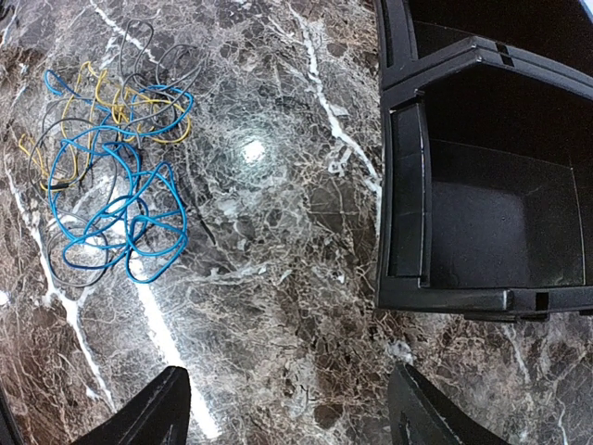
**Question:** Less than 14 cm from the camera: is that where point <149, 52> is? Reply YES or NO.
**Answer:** NO

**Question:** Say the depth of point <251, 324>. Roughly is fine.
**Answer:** Relative to the camera, point <251, 324> sits at a depth of 17 cm.

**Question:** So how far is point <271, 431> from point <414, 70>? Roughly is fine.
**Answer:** From point <271, 431> to point <414, 70> it is 21 cm.

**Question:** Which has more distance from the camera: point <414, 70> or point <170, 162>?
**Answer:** Seen from the camera, of point <170, 162> and point <414, 70> the further one is point <170, 162>.

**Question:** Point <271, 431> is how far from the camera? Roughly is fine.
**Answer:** Relative to the camera, point <271, 431> sits at a depth of 15 cm.

